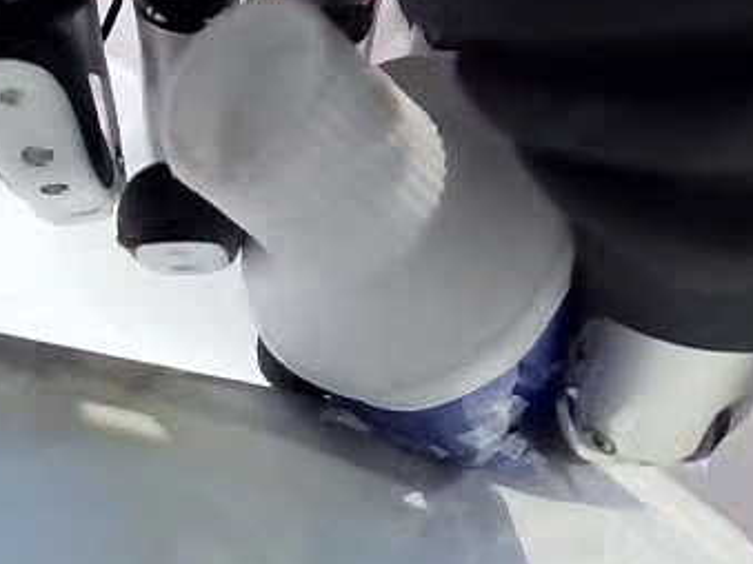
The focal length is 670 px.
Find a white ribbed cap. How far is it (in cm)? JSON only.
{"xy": [287, 132], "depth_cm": 7.5}
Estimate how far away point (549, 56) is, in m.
0.066
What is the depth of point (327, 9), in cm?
10.1
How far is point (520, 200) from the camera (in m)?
0.087
